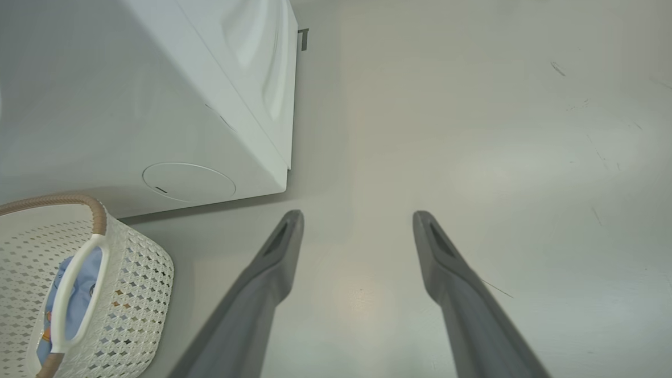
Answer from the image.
Input: closer to camera: the spot at pixel (308, 65) or the spot at pixel (251, 311)?
Output: the spot at pixel (251, 311)
Input: closer to camera: the spot at pixel (583, 198) or the spot at pixel (477, 293)?
Output: the spot at pixel (477, 293)
Input: closer to camera: the spot at pixel (256, 235) or the spot at pixel (136, 268)?
Output: the spot at pixel (136, 268)
Input: What's the as-the-crow-flies distance from the spot at pixel (308, 65) to the spot at pixel (583, 198)?
Output: roughly 22.6 in
Input: Work out how far the spot at pixel (185, 170) is from the camera's viewpoint.
Output: roughly 14.2 in
